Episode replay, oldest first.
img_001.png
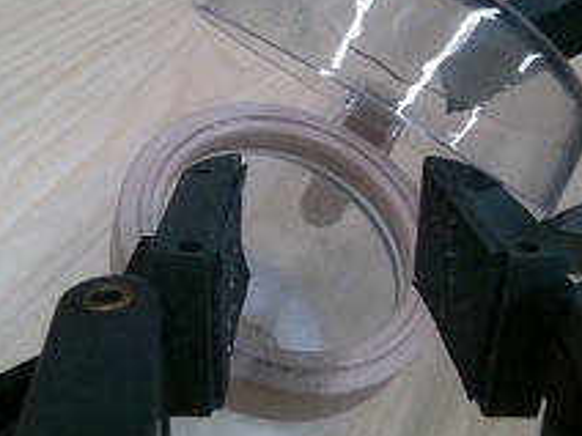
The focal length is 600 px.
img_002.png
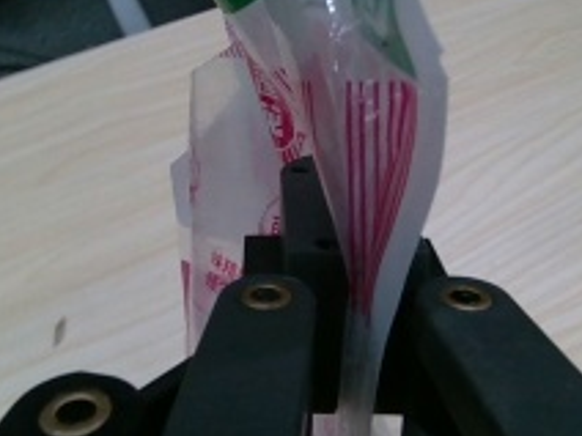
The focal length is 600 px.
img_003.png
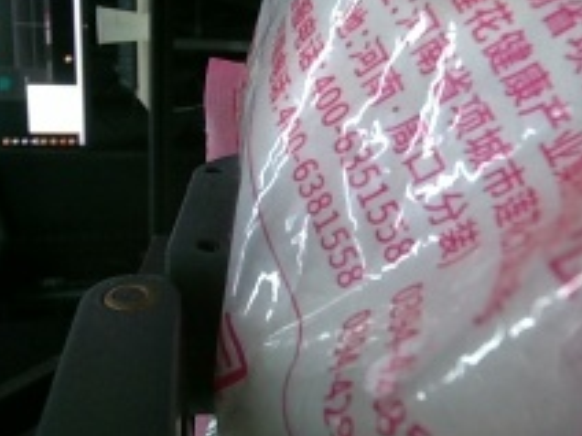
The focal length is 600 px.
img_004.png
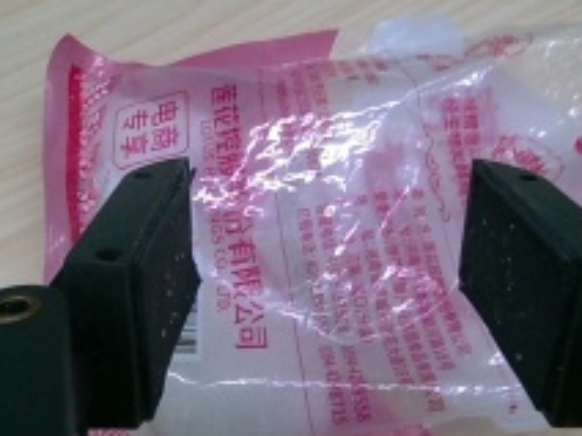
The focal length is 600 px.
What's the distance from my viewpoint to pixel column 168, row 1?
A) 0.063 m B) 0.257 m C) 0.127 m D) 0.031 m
B)
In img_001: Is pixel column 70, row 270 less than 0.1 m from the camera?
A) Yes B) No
B)
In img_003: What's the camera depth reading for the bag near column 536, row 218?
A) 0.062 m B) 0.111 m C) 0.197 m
A)
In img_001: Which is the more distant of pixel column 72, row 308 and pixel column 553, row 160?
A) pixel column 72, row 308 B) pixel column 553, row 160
B)
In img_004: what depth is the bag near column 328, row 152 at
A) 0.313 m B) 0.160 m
B)
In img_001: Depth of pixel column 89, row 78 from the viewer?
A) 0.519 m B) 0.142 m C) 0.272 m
C)
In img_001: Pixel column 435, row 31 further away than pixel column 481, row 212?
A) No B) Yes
B)
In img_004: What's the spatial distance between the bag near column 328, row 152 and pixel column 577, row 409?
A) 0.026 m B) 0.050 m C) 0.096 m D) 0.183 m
C)
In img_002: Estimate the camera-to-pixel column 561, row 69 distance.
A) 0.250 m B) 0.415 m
B)
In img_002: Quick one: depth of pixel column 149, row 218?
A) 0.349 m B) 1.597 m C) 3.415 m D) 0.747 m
A)
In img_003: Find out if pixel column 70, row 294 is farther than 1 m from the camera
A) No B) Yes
B)
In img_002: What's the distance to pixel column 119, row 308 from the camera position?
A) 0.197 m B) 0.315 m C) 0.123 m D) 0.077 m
B)
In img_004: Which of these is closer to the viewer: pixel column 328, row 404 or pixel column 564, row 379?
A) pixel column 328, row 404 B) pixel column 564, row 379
B)
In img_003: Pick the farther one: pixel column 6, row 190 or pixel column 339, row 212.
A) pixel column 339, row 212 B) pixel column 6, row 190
B)
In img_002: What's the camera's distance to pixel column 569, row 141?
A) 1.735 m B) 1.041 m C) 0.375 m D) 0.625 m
C)
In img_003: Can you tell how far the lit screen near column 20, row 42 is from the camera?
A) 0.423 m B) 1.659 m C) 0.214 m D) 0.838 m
B)
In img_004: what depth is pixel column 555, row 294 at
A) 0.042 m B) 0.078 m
B)
